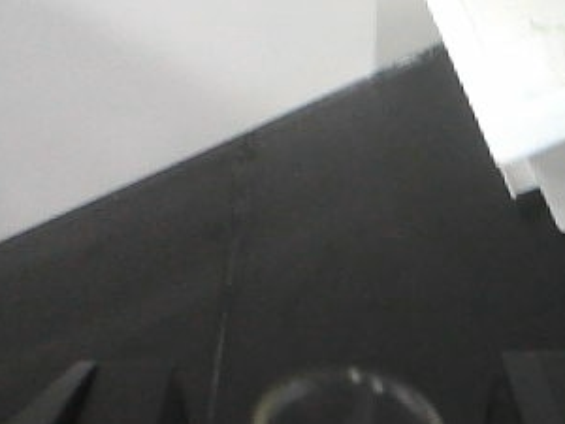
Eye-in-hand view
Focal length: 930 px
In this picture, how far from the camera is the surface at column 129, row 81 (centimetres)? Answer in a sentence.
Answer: In camera coordinates, the surface at column 129, row 81 has a depth of 62.3 centimetres.
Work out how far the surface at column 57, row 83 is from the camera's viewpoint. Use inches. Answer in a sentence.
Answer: Along the camera's viewing axis, the surface at column 57, row 83 is 24.6 inches out.
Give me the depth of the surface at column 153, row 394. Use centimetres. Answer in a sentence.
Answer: Relative to the camera, the surface at column 153, row 394 sits at a depth of 10.7 centimetres.
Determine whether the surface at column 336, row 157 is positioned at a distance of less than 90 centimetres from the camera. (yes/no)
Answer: yes
